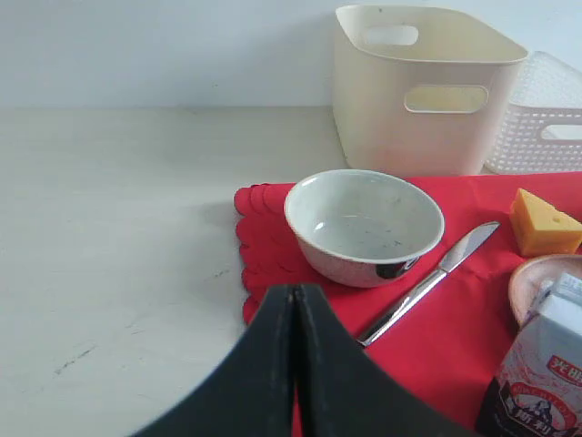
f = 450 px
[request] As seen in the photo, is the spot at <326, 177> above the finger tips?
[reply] Yes.
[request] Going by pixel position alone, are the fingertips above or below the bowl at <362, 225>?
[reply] The fingertips appear below the bowl at <362, 225> in the photo.
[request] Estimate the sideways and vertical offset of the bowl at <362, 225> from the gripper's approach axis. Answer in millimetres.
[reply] It's 64 mm right and 93 mm down.
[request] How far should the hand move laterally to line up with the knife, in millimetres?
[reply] About 153 mm right.
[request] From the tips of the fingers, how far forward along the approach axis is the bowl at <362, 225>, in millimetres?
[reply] I'd say 270 mm.
